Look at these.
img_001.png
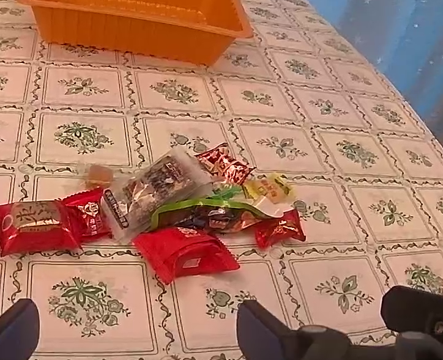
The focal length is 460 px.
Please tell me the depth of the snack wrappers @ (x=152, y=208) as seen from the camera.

0.336 metres.

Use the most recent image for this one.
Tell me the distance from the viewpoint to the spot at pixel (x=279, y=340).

0.107 metres.

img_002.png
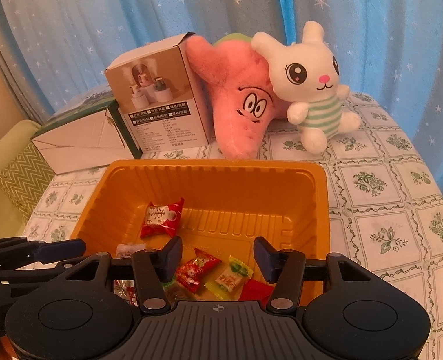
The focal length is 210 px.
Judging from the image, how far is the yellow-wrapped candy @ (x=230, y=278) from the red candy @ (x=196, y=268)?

0.036 metres.

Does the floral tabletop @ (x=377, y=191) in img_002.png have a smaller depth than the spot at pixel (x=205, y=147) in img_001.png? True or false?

True.

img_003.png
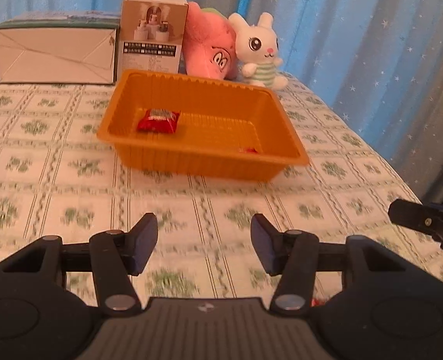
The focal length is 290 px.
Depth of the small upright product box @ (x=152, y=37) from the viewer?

0.523 metres.

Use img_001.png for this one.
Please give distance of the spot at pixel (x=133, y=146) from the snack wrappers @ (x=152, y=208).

0.103 metres.

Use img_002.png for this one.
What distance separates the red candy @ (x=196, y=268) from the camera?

0.206 metres.

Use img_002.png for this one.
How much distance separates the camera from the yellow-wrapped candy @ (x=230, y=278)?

0.199 metres.

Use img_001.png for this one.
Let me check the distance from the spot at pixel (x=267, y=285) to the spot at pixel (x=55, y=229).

0.164 metres.

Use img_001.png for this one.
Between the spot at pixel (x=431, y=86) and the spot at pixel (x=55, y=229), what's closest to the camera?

The spot at pixel (x=55, y=229).

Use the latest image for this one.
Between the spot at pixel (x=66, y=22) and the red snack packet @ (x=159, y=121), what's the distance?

0.310 metres.

